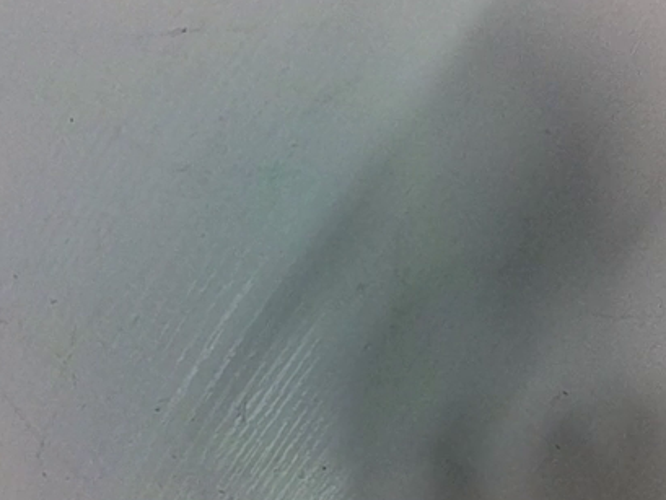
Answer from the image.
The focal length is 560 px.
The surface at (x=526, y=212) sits 131 mm from the camera.
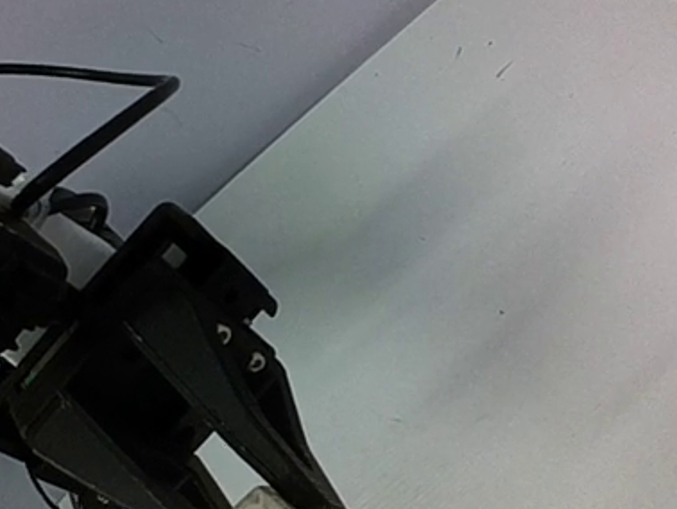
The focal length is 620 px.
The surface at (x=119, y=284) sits 184 mm from the camera.
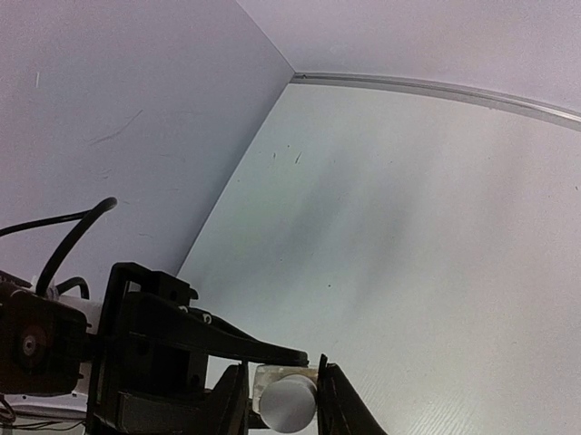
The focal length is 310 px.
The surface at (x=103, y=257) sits 552 mm from the camera.
